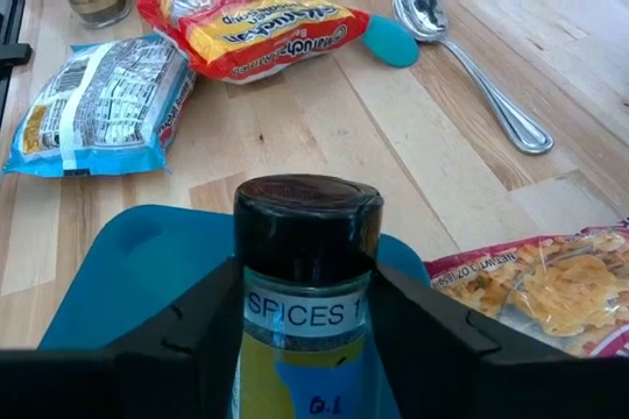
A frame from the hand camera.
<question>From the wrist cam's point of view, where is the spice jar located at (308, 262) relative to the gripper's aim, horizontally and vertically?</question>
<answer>left: 2 mm, up: 13 mm</answer>
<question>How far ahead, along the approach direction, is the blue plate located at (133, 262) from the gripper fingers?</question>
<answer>95 mm</answer>
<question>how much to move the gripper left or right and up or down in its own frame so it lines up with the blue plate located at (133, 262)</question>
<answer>left: 90 mm, down: 47 mm</answer>
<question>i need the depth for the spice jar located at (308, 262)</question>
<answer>90 mm</answer>
